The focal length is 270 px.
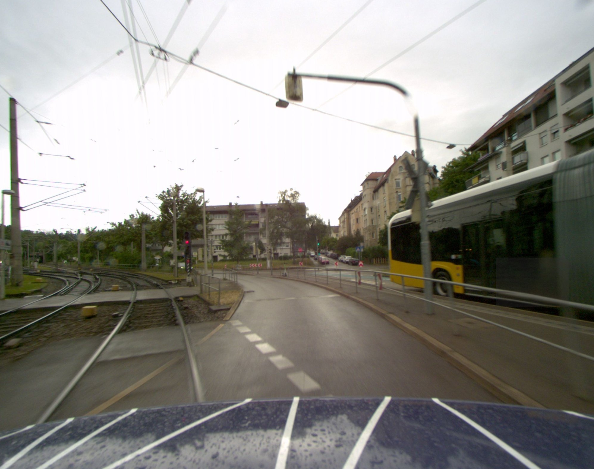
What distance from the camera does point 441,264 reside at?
8581 mm

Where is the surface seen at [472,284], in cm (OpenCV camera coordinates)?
(511, 148, 776)

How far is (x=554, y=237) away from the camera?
544 centimetres

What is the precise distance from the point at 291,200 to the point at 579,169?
158ft

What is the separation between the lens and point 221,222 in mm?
72768

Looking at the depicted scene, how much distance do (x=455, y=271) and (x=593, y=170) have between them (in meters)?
3.81

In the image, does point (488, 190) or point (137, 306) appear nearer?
point (488, 190)

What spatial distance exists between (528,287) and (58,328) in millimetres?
12522

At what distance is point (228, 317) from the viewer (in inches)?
303

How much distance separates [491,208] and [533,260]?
161 centimetres

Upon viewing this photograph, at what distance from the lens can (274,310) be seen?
862cm

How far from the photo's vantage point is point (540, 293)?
565 cm

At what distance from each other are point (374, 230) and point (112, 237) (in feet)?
184

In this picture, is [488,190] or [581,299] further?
[488,190]

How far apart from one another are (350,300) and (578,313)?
18.6 ft

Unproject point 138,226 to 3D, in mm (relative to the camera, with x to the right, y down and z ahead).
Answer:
(-27068, -1254, 46593)

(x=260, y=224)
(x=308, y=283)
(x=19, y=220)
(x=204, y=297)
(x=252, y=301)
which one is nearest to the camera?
(x=252, y=301)

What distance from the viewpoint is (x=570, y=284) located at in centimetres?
517

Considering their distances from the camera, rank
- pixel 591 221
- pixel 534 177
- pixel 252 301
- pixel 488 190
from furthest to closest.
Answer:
1. pixel 252 301
2. pixel 488 190
3. pixel 534 177
4. pixel 591 221

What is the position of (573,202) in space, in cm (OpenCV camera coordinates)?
(523, -59, 522)

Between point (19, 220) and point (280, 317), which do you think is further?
point (19, 220)

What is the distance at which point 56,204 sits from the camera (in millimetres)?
19191

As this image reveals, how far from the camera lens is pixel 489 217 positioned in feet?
22.8
